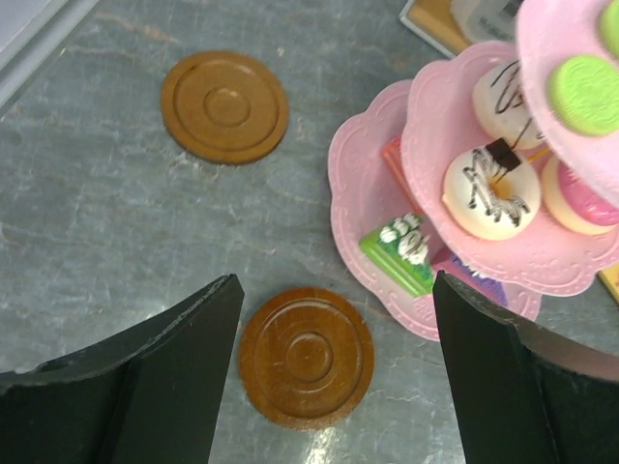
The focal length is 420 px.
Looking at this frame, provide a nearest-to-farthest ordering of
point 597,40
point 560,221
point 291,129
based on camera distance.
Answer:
point 597,40, point 560,221, point 291,129

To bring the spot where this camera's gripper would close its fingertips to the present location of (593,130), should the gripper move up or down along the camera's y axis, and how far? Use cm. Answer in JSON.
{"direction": "up", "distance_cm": 7.1}

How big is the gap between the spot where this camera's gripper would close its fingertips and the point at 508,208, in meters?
0.169

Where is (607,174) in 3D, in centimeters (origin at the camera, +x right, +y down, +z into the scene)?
(15.2, -2.9, 20.0)

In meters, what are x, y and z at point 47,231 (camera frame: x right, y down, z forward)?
(-0.192, 0.000, 0.320)

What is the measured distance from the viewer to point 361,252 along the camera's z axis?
1.192 feet

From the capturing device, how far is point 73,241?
32.2 centimetres

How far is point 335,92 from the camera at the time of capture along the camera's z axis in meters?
0.415

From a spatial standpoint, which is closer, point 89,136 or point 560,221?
point 560,221

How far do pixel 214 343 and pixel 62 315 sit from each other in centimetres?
24.2

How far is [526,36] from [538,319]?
29.7cm

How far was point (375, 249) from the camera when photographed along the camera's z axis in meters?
0.352

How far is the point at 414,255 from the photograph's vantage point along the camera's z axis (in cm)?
34.1

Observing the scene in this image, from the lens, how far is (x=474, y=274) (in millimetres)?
355

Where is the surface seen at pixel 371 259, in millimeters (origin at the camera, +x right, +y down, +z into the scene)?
(55, 24, 361)

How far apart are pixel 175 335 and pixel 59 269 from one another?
27.0cm

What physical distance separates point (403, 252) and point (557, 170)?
13.0 cm

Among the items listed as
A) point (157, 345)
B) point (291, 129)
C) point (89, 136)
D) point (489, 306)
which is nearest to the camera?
point (157, 345)

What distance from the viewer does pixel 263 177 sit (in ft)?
1.223

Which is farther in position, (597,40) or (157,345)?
(597,40)

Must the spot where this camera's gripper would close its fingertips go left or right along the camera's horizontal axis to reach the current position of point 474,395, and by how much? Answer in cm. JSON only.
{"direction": "right", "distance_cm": 3.3}

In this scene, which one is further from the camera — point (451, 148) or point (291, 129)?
point (291, 129)

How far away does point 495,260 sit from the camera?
278 mm

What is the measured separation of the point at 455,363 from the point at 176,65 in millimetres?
348

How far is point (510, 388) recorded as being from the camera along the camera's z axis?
8.4cm

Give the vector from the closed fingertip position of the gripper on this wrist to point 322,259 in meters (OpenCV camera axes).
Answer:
(0.002, 0.005, 0.216)

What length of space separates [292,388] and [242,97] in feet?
0.830
